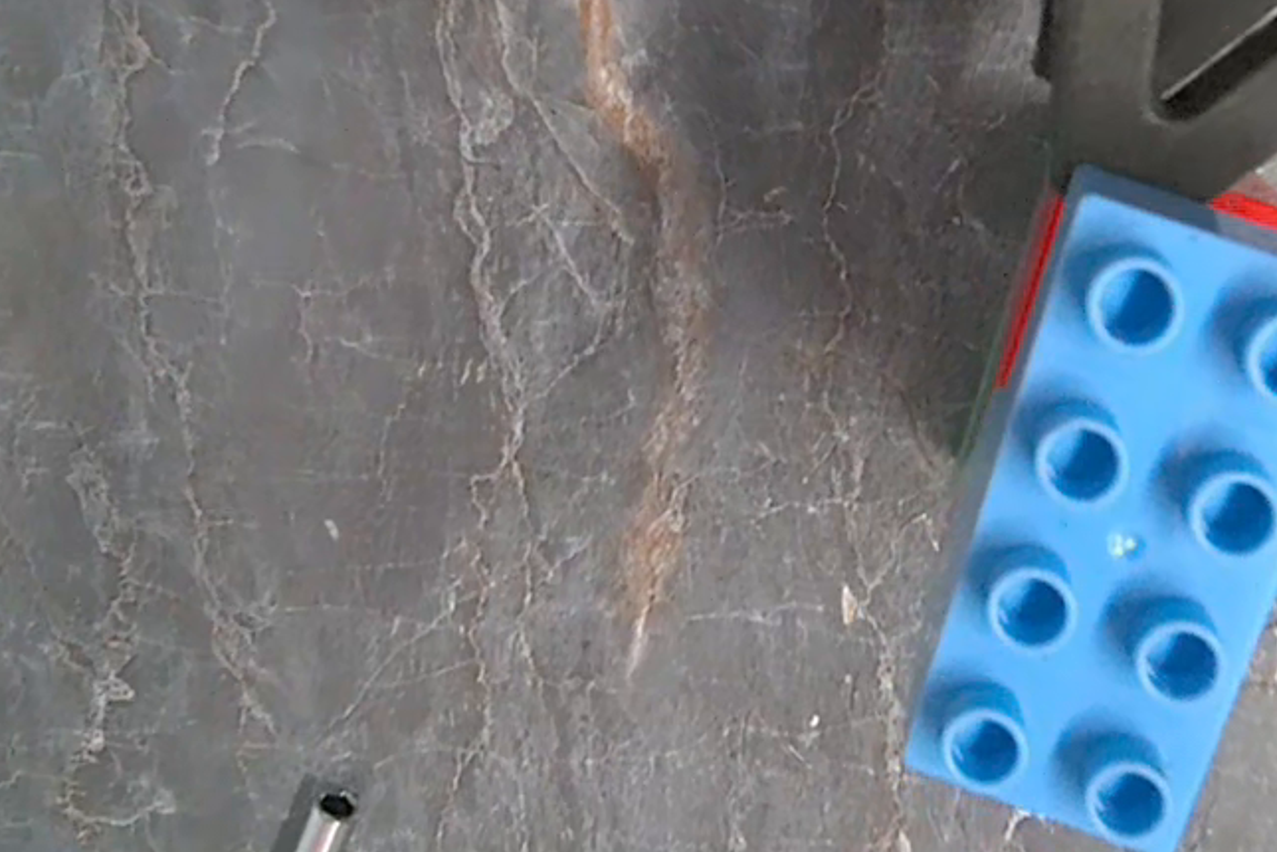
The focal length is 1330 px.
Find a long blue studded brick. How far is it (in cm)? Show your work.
Location: (1190, 357)
Edge pixels: (1018, 807), (1238, 223)
Size in the image = √((1238 − 1018)² + (807 − 223)²) = 624 px
True size ≈ 6.4 cm
Distance from the camera = focal length × true size / size in the image = 1330 × 6.4 / 624 = 13.6 cm
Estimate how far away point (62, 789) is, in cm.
28.6
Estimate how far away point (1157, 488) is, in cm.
13.5
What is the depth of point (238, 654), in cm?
27.2
